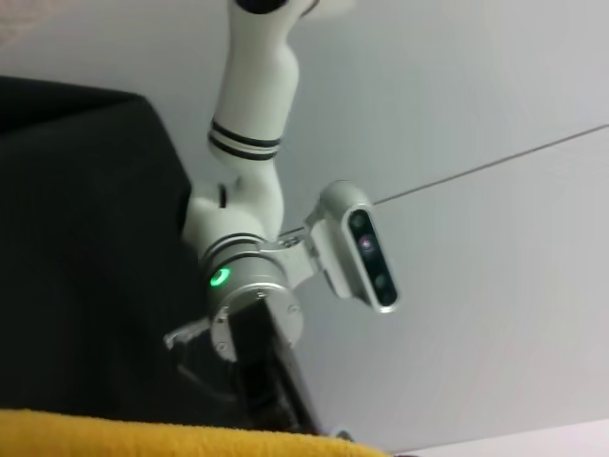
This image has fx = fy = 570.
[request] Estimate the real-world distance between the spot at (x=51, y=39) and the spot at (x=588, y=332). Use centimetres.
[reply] That's roughly 81 centimetres.
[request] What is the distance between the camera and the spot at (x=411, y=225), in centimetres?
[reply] About 75 centimetres.
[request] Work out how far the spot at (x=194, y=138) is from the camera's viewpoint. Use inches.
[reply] Roughly 31 inches from the viewpoint.
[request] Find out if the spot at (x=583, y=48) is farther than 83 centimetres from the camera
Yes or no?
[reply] No
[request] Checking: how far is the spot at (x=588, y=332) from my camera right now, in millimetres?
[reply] I'd estimate 738 millimetres.
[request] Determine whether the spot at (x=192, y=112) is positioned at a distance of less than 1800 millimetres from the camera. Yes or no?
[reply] Yes
